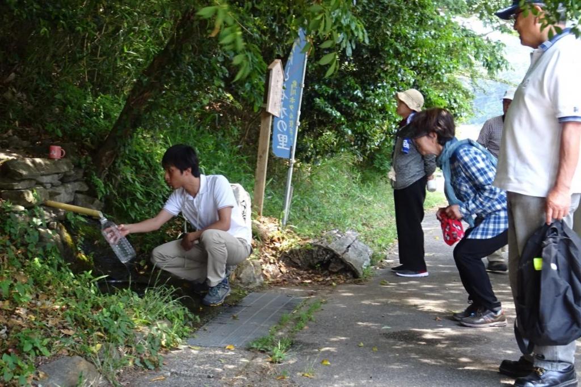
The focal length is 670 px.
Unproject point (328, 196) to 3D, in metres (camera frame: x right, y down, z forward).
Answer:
(0.64, 0.05, 11.29)

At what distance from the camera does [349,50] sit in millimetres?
4570

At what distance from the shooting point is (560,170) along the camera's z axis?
3672 mm

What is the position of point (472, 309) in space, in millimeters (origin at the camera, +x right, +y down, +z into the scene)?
(1444, 919, 5285)

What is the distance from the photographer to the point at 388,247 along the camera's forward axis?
913 cm

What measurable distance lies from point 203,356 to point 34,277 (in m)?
1.58

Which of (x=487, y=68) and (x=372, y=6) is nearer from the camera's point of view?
(x=372, y=6)

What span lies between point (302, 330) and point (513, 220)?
1915 millimetres

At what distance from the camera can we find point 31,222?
575 cm

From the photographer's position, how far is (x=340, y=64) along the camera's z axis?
11.1 metres

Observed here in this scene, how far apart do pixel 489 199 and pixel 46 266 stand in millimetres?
3447

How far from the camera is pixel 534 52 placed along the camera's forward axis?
393cm

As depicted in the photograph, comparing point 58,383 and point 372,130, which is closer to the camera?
point 58,383

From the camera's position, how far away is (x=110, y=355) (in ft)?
13.4

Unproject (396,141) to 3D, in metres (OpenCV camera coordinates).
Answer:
(1.14, -0.56, 7.16)

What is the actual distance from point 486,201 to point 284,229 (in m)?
3.57

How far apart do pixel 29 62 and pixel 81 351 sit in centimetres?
446

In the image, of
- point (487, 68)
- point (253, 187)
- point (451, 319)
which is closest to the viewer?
point (451, 319)

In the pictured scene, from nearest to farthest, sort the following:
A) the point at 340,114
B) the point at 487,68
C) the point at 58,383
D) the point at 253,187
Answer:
1. the point at 58,383
2. the point at 253,187
3. the point at 340,114
4. the point at 487,68

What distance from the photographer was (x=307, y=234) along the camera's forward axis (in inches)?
325

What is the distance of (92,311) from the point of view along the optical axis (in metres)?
4.59

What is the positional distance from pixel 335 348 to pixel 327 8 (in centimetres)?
243

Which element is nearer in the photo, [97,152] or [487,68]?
[97,152]
